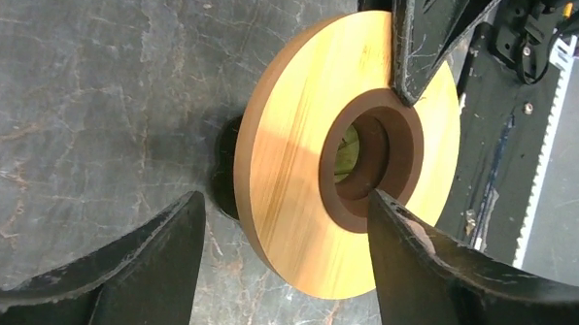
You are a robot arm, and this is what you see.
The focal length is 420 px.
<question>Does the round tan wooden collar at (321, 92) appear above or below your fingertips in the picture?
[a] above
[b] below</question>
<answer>a</answer>
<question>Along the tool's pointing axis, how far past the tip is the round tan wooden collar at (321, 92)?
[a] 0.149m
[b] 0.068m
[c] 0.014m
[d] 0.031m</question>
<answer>d</answer>
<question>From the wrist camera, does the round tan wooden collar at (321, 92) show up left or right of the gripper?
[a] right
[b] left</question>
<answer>a</answer>
